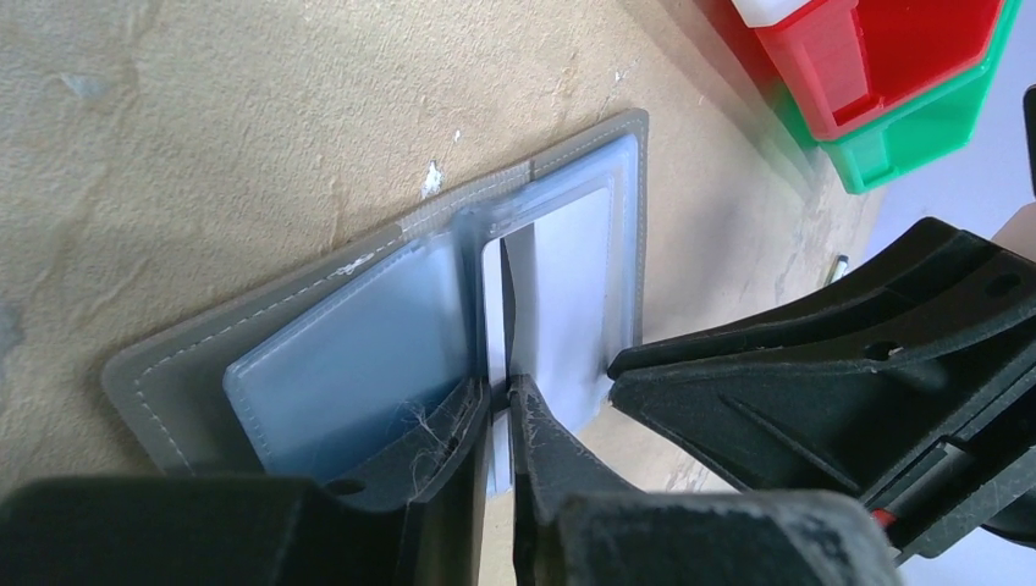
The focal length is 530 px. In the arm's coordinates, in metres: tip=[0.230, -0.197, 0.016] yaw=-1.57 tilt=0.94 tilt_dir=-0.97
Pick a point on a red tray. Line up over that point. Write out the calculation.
Red tray: at (861, 51)
Going straight down, the gripper lands at: (498, 386)
Error right in the picture ≈ 0.160 m
Error up in the picture ≈ 0.096 m
Picture right, in the arm's axes = (cos(yaw), sin(yaw)) = (cos(-1.57), sin(-1.57)) = (0.001, -1.000)
Picture up, in the arm's axes = (-sin(yaw), cos(yaw)) = (1.000, 0.001)
Move = error right * picture right + error up * picture up = 0.160 * (0.001, -1.000) + 0.096 * (1.000, 0.001) = (0.096, -0.160) m
Goal = tip + move = (0.230, -0.197) + (0.096, -0.160) = (0.326, -0.357) m
Length of the move = sqrt(0.096^2 + (-0.160)^2) = 0.187 m
Lined up before moving (within 0.02 m)? 0.187 >= 0.02, so no
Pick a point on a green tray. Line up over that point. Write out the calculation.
Green tray: at (919, 133)
Going straight down, the gripper lands at: (498, 386)
Error right in the picture ≈ 0.320 m
Error up in the picture ≈ 0.061 m
Picture right, in the arm's axes = (cos(yaw), sin(yaw)) = (cos(-1.57), sin(-1.57)) = (0.001, -1.000)
Picture up, in the arm's axes = (-sin(yaw), cos(yaw)) = (1.000, 0.001)
Move = error right * picture right + error up * picture up = 0.320 * (0.001, -1.000) + 0.061 * (1.000, 0.001) = (0.061, -0.320) m
Goal = tip + move = (0.230, -0.197) + (0.061, -0.320) = (0.291, -0.517) m
Length of the move = sqrt(0.061^2 + (-0.320)^2) = 0.326 m
Lined up before moving (within 0.02 m)? 0.326 >= 0.02, so no
